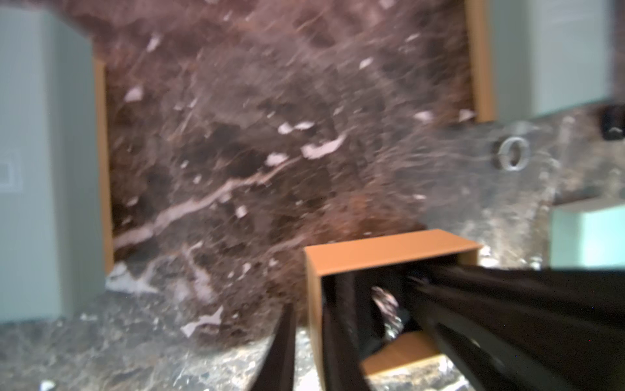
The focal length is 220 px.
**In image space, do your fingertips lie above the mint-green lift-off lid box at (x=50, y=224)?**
no

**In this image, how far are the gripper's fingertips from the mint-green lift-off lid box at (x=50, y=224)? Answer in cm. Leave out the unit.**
9

